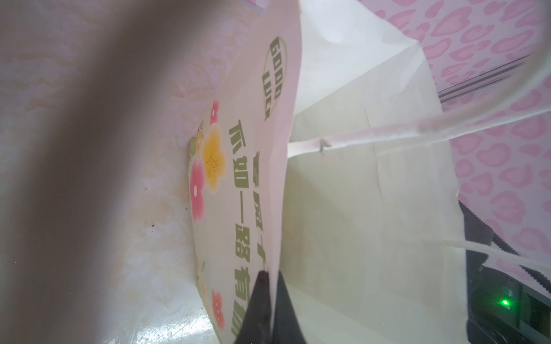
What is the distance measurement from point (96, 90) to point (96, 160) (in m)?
0.09

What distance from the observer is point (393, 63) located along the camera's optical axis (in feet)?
0.50

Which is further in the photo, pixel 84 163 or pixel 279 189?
pixel 84 163

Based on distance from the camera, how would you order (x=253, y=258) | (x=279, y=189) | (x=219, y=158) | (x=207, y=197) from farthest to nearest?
(x=207, y=197) > (x=219, y=158) > (x=253, y=258) > (x=279, y=189)

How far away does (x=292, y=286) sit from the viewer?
1.036ft

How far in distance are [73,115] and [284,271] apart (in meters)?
0.36

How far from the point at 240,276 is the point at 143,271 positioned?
20.6 centimetres

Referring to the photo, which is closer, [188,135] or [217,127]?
[217,127]

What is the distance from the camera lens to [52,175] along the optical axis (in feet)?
0.72

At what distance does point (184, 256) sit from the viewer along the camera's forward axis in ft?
0.91

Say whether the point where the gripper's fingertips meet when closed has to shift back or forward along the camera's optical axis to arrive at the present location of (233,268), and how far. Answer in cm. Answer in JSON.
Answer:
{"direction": "forward", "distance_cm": 3.6}

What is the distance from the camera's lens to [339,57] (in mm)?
141

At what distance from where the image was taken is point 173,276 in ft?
0.87

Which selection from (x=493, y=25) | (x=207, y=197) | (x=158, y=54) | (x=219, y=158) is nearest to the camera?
(x=219, y=158)

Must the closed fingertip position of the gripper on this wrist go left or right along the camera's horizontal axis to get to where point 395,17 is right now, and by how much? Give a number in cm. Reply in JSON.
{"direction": "right", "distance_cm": 30.7}

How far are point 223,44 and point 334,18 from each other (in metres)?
0.30

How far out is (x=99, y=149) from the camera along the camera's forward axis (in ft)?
0.80

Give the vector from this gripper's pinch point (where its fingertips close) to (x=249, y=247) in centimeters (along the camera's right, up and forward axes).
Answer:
(-1.1, 1.1, 1.3)

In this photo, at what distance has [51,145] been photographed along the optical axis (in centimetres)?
22.3

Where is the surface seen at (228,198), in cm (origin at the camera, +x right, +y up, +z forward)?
(-3.1, -1.8, 14.0)

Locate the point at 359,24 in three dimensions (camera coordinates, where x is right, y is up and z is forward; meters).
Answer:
(0.054, 0.083, 0.116)

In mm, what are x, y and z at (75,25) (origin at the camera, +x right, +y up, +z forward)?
(-251, 177, 248)

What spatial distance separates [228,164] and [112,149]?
208 mm

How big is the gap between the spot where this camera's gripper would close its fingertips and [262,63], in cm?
10.4

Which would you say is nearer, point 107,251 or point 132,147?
point 107,251

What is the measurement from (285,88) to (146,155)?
25.8cm

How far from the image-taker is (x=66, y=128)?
0.23m
